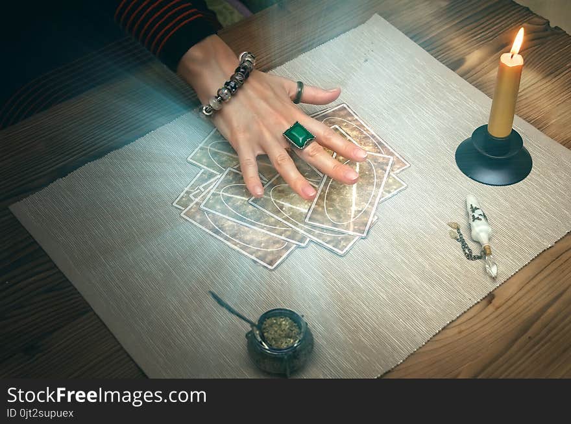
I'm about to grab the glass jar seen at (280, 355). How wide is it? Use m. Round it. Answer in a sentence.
The width of the glass jar seen at (280, 355) is 0.06 m.

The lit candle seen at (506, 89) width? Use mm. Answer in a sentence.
Measured across, the lit candle seen at (506, 89) comes to 22 mm.

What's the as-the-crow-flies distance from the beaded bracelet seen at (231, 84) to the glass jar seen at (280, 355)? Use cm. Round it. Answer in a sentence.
The actual distance between the beaded bracelet seen at (231, 84) and the glass jar seen at (280, 355) is close to 34 cm.

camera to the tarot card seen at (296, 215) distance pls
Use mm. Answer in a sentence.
The tarot card seen at (296, 215) has a depth from the camera of 1021 mm.

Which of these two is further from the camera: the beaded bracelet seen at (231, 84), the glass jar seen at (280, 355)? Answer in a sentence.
Seen from the camera, of the beaded bracelet seen at (231, 84) and the glass jar seen at (280, 355) the further one is the beaded bracelet.

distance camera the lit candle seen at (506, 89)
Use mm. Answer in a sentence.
The lit candle seen at (506, 89) sits 975 mm from the camera.

